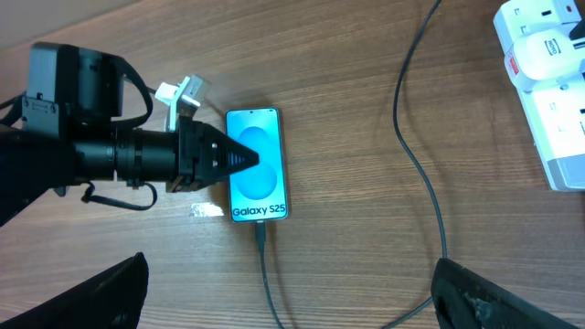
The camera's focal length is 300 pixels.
How far from the tips of my gripper is the phone at (x=259, y=200)? Roughly is fine. Write numbers in words.
twenty-seven centimetres

